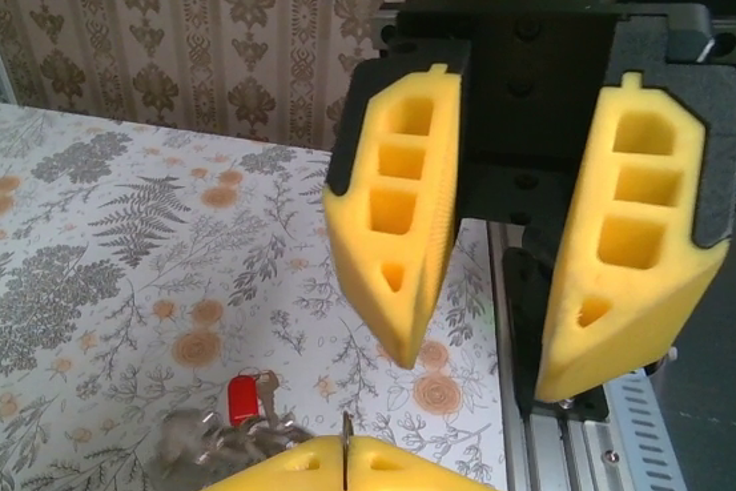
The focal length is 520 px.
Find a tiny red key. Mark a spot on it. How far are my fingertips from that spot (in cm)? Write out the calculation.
Where the fingertips would meet: at (344, 461), depth ≈ 9.4 cm
Tiny red key: at (242, 394), depth ≈ 40.1 cm
Forward = object depth - fingertip depth = 40.1 - 9.4 = 30.7 cm
Right of the fingertips ≈ -7.3 cm
Down from the fingertips ≈ 6.0 cm
Distance = √(forward² + right² + down²) = √(30.7² + (-7.3)² + 6.0²) = 32.1 cm
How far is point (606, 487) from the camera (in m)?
0.372
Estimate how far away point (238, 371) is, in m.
0.421
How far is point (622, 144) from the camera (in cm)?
10.8
